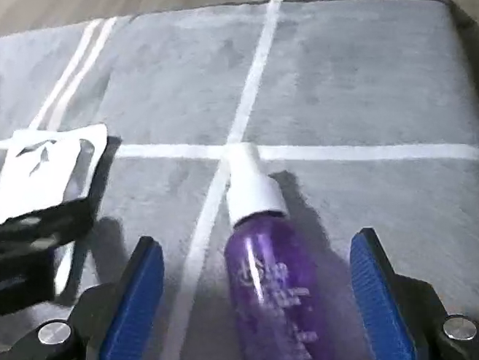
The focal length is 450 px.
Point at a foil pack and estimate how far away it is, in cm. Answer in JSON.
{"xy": [47, 174], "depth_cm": 22.0}
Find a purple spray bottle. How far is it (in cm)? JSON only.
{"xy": [288, 346], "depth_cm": 12.6}
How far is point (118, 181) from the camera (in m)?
0.215
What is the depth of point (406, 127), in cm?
19.8
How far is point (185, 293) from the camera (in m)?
0.174
